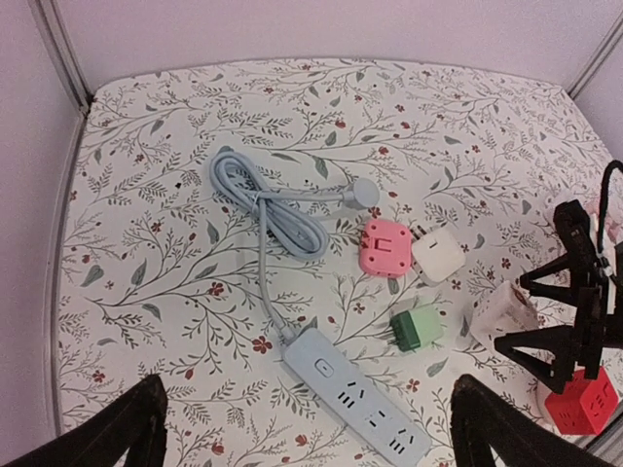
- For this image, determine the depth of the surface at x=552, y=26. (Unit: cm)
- 51.0 cm
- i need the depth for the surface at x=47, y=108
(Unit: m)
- 0.369 m
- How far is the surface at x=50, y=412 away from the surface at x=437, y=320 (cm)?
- 44.5 cm
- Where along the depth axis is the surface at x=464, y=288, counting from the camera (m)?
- 0.371 m
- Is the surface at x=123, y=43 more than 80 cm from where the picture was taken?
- No
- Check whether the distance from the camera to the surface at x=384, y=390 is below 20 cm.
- No
